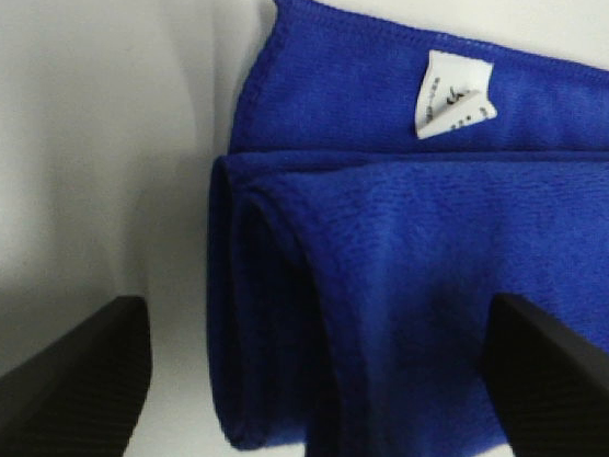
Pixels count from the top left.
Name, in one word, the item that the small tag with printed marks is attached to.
towel
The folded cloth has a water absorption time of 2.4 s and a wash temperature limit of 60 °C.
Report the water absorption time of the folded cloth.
2.4 s
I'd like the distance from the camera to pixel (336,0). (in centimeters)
15.1
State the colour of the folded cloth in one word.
blue
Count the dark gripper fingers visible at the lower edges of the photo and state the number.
two fingers
